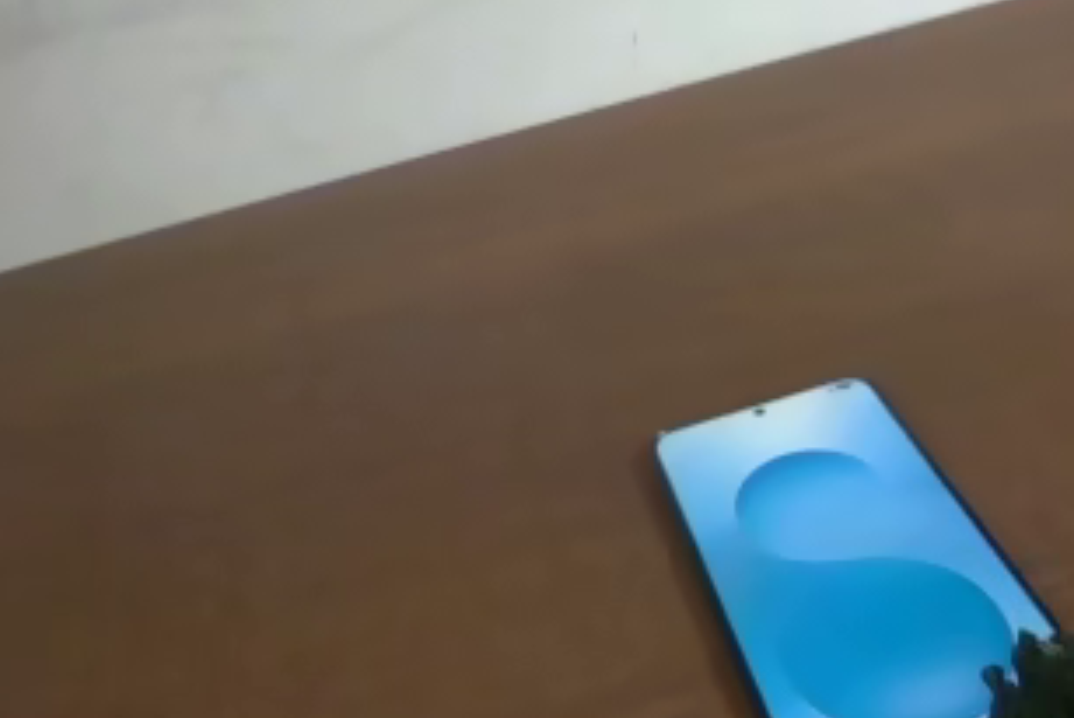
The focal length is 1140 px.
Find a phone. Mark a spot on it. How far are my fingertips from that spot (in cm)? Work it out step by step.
Where the fingertips would meet: pixel (490, 685), depth ≈ 9.5 cm
Phone: pixel (876, 600), depth ≈ 29.9 cm
Forward = object depth - fingertip depth = 29.9 - 9.5 = 20.4 cm
Right of the fingertips ≈ 10.0 cm
Down from the fingertips ≈ 5.0 cm
Total distance = sqrt(forward^2 + right^2 + down^2) = sqrt(20.4^2 + 10.0^2 + 5.0^2) = 23.3 cm
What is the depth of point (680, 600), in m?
0.32
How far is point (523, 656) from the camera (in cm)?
31.8
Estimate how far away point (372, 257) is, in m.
0.55
